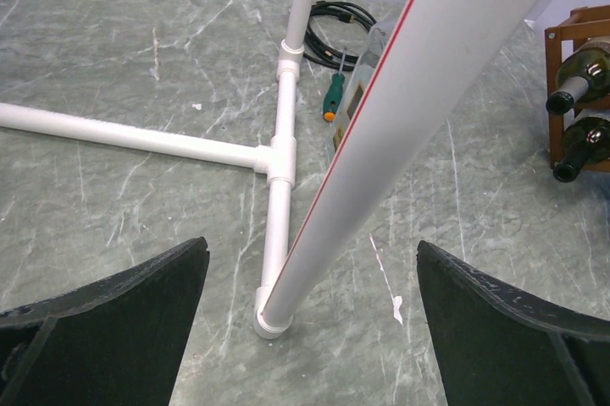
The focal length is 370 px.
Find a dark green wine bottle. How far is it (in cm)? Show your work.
Pixel: (595, 133)
Opposite edges: (567, 127), (605, 159)
Size in pixels = √((605 - 567)² + (159 - 127)²) = 50 px
Physical size ≈ 7.1 cm
Distance from the camera = focal length × physical size / size in pixels = 370 × 7.1 / 50 = 52.5 cm
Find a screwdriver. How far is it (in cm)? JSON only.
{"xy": [328, 114], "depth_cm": 52.0}
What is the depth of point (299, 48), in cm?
51.6
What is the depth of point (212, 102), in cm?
49.1
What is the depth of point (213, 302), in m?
0.371
